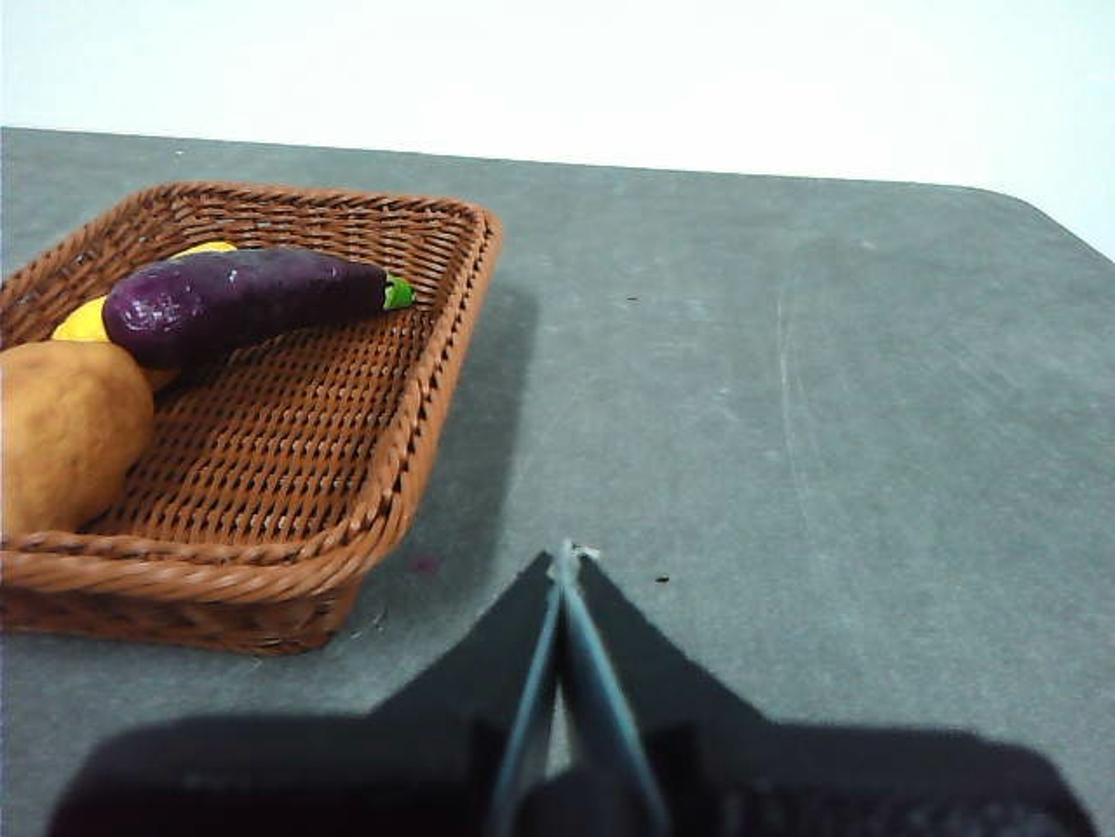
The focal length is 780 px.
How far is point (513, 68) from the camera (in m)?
0.645
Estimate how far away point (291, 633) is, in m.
0.234
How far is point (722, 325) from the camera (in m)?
0.450
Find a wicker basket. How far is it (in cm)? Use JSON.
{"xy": [276, 483], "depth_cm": 28.9}
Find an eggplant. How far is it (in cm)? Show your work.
Pixel: (187, 309)
Edges: (244, 250), (265, 338)
Apparent span = sqrt((265 - 244)^2 + (338 - 250)^2) = 90 px
True span: about 3.5 cm
Depth = focal length * true span / apparent span = 780 * 3.5 / 90 = 30.3 cm
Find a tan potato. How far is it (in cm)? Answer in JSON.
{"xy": [79, 405], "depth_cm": 24.2}
